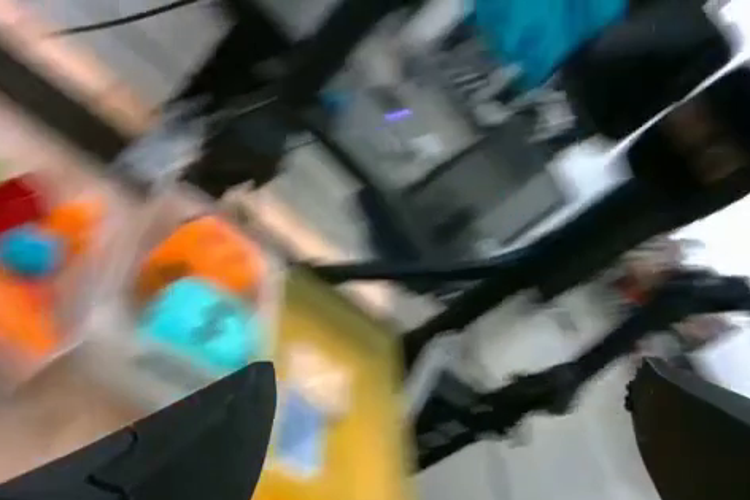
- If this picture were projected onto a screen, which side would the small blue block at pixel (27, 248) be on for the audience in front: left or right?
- Left.
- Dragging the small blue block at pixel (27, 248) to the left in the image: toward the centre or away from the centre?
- Away from the centre.
